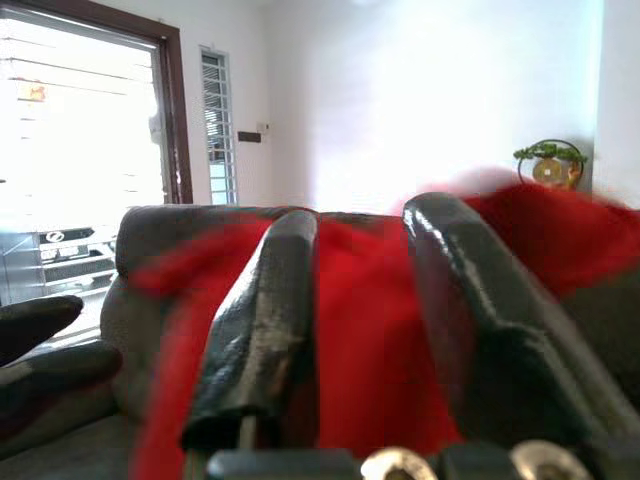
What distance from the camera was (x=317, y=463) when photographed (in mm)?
57

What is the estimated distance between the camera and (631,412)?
2.47 inches

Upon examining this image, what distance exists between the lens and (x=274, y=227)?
0.082m

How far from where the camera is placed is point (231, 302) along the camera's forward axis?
7.0cm

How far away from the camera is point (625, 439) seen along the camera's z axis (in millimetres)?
57

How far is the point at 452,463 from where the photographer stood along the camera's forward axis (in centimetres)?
5.8

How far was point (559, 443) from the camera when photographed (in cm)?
6.3

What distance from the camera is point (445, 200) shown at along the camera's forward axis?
3.43 inches

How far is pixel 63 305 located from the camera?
0.708 ft
